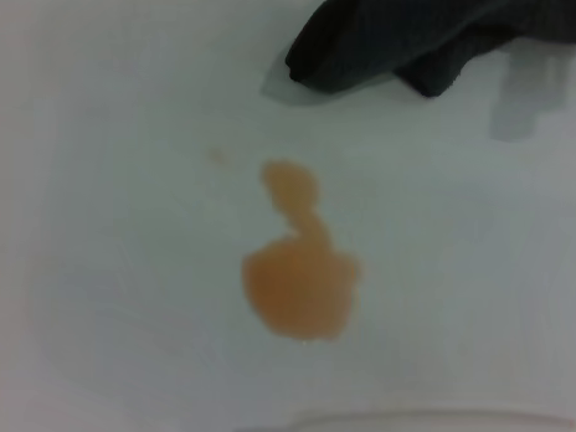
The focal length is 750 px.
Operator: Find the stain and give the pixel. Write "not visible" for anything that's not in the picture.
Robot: <296, 273>
